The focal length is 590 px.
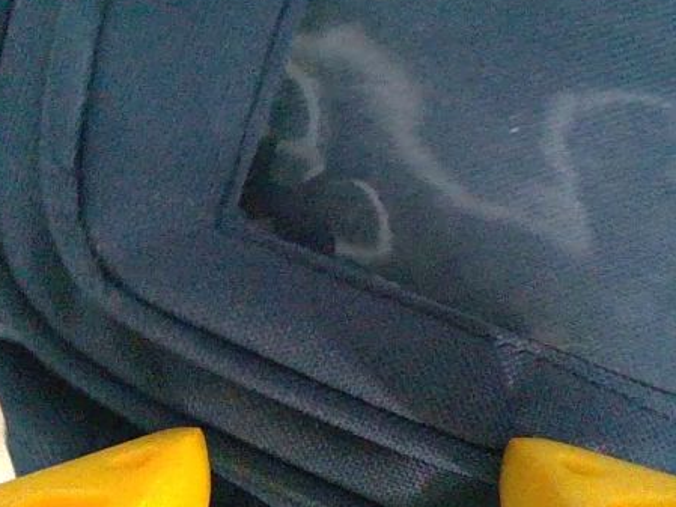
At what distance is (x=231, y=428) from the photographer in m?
0.104

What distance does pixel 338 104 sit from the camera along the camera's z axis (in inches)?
3.94

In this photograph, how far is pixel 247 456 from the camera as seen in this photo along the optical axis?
104 mm

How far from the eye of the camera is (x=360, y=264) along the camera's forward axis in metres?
0.101

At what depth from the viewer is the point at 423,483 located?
0.322 ft

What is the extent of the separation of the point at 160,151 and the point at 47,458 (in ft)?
0.196

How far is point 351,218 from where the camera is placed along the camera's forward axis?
0.332ft

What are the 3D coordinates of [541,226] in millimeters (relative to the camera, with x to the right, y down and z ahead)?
(33, -4, 96)

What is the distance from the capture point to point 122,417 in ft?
0.363

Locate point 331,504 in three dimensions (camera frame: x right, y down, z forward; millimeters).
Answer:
(-1, 43, 101)

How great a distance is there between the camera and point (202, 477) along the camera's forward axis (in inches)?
3.61

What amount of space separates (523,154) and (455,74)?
1.7 cm

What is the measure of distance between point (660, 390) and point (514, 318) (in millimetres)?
26

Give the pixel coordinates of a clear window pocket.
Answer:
(530, 182)

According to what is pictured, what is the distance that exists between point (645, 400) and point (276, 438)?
6.1 cm
